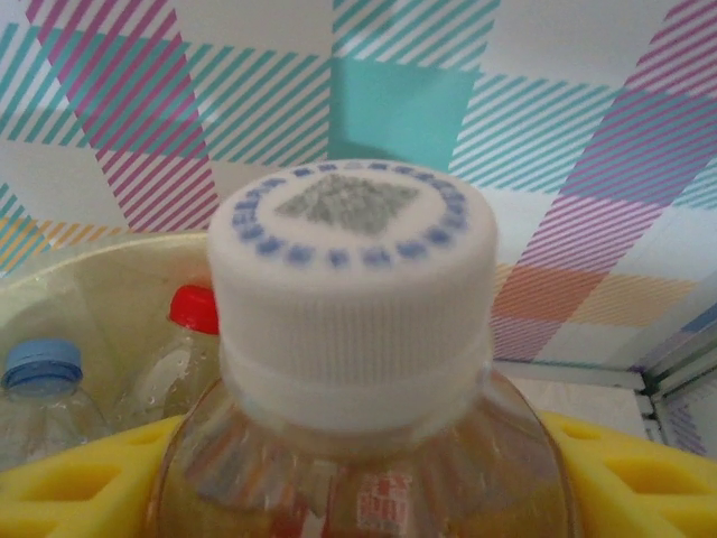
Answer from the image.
[request] Setting something down next to the white cap at (354, 266) but not between the blue-labelled bottle at (38, 369) and the white cap at (354, 266), which side of the white cap at (354, 266) should it go, left or right?
[reply] right
[request] A vertical line sweeps across the photo from left to right. Which does it reach last, the white cap at (354, 266) or the blue-labelled bottle at (38, 369)?
[reply] the white cap
[request] Would a camera move just long enough to touch the blue-labelled bottle at (38, 369) be too short to touch the white cap at (354, 266)?
[reply] no
